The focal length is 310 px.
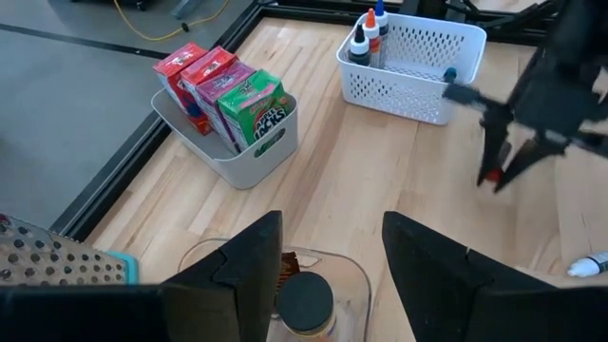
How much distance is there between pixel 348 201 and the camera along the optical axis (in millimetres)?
417

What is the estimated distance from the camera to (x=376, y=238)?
1.258ft

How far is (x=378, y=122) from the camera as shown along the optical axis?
494 millimetres

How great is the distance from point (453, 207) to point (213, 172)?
13.54 inches

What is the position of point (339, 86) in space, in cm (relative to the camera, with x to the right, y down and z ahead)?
(6.0, -15.6, 55.3)

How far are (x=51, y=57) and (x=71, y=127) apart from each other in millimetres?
974

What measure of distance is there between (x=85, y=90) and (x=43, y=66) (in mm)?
597

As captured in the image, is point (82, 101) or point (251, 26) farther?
point (82, 101)

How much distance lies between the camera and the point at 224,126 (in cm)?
41.5

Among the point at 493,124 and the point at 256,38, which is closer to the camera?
the point at 493,124

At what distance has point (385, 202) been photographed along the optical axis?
410 millimetres

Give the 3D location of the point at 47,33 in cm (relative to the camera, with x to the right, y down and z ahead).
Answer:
(-224.4, -121.7, 264.5)

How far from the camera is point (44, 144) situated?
1.837m

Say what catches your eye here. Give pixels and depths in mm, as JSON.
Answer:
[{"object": "dark-lidded jar", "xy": [304, 303], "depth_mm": 240}]

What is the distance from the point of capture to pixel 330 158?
1.520 ft

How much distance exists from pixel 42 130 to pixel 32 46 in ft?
3.848

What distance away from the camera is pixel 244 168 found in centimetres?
40.5

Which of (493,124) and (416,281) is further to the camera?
(493,124)
